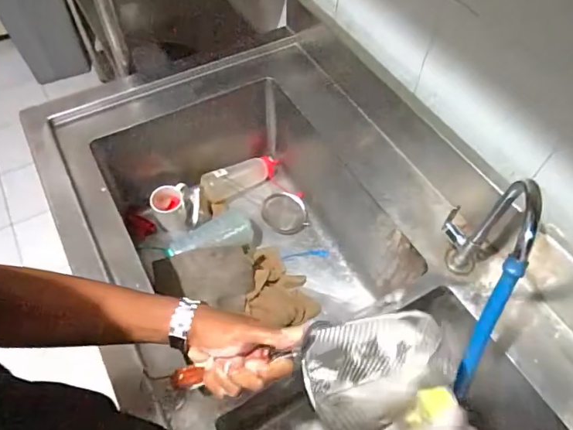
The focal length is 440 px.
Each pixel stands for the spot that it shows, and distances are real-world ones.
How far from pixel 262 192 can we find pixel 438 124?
0.51 meters

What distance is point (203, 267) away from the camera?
37.77 inches

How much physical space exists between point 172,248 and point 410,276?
20.76 inches

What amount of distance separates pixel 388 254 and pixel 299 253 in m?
0.27

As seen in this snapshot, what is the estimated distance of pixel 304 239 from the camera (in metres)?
1.12

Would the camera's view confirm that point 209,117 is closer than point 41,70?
Yes

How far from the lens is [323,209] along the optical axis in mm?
1203

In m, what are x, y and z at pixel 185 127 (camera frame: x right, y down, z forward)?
(-0.269, -0.235, 1.173)

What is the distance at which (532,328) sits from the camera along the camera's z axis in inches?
28.05

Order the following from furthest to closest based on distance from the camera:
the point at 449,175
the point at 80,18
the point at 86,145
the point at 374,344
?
the point at 80,18 → the point at 86,145 → the point at 449,175 → the point at 374,344

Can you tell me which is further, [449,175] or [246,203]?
[246,203]

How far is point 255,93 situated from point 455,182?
20.85 inches

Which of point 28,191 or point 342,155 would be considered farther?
point 28,191

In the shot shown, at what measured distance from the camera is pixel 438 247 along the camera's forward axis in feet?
2.55

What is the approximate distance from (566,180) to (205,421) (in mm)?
693

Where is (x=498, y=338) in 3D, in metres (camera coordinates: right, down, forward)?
(0.352, 0.205, 0.727)

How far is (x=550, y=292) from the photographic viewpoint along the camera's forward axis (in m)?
0.72

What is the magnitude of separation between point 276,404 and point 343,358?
0.50 m

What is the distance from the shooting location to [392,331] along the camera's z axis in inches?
16.99

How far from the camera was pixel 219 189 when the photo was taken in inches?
44.81

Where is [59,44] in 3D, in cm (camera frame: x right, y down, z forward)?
(-104.9, -78.7, 202.2)

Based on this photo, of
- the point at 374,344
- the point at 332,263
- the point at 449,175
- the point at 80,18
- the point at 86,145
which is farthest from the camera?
the point at 80,18

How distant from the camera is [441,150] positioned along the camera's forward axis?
0.83 meters
